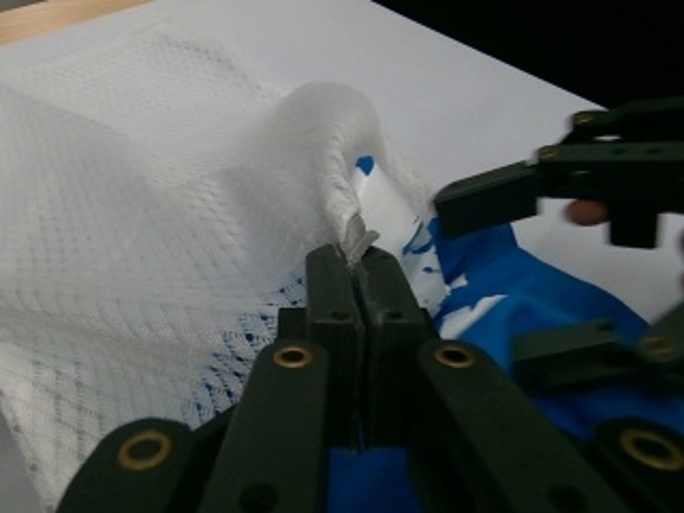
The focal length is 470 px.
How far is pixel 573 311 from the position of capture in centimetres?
19.5

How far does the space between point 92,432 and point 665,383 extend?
15.1 cm

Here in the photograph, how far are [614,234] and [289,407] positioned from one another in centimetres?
18.3

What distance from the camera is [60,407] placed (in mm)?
137

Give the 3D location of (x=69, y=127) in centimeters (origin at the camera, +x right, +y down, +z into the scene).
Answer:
(-16.7, -7.9, 26.8)

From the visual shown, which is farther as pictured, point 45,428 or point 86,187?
point 86,187

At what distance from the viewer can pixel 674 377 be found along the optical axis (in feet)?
0.343

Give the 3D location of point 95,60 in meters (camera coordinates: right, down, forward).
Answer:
(-0.178, -0.141, 0.317)

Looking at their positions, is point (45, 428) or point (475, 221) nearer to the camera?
point (45, 428)

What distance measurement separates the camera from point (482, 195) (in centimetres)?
18.7

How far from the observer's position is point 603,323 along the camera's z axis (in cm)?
11.4

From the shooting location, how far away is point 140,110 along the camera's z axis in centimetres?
28.9

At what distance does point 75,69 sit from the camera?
30.8cm

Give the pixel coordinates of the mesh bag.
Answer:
(63, 214)

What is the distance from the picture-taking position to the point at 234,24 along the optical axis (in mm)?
380

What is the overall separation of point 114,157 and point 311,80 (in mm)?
158

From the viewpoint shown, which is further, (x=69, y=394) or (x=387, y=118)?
(x=387, y=118)

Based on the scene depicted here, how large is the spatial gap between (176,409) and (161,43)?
29.9 cm
